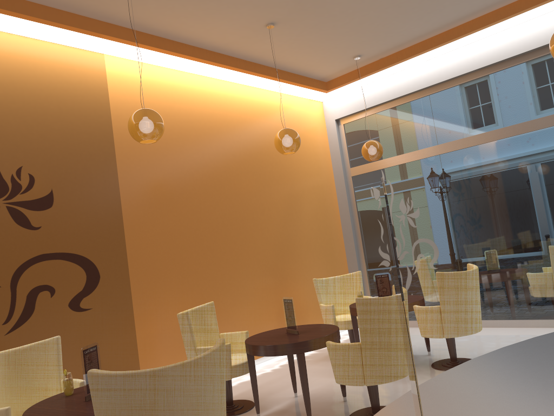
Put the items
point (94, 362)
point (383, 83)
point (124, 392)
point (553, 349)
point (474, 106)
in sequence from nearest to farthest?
point (553, 349), point (124, 392), point (94, 362), point (474, 106), point (383, 83)

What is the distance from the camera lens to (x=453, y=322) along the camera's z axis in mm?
4777

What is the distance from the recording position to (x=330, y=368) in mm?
5661

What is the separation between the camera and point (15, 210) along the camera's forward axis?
4.39 m

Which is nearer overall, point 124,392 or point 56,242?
point 124,392

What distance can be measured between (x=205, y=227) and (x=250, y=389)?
198 cm

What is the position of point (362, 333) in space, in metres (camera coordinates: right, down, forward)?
(0.64, 0.94, 3.61)

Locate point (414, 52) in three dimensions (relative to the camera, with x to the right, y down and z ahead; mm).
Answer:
(1910, -2150, 6655)

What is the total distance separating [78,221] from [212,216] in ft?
5.66

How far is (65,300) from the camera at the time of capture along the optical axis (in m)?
4.58

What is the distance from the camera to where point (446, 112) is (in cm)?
692

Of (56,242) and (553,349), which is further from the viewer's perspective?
(56,242)

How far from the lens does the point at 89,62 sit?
5179 millimetres

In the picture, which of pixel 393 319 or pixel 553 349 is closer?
pixel 553 349

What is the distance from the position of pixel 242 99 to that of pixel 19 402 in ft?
15.1

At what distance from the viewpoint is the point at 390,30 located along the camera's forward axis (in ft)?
19.9

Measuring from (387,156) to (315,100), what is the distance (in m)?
1.59

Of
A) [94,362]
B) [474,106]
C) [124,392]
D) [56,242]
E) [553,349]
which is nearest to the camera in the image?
[553,349]

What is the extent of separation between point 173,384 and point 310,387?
9.91 ft

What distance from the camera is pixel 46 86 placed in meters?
4.79

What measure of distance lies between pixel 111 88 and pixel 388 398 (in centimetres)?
428

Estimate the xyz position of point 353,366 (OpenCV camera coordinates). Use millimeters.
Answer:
(582, 1204, 3650)

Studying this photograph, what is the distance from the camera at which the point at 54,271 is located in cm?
456
